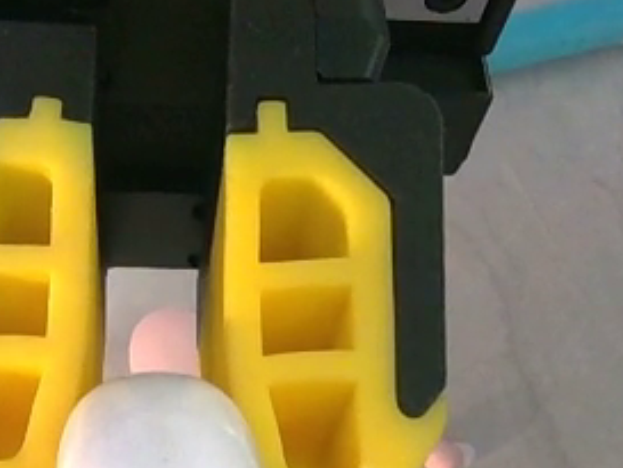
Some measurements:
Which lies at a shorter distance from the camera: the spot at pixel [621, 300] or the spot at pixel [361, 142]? the spot at pixel [361, 142]
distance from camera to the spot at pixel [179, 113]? ~13.1 cm
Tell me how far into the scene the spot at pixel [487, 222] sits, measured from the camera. ~51.1 cm
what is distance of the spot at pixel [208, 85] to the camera ~12.7 cm
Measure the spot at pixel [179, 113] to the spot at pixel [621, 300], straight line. ~41.3 cm
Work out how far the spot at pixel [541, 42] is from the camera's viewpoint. ~56.8 cm
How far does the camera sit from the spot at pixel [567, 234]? ~51.9 cm
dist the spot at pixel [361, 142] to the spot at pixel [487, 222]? ~41.2 cm
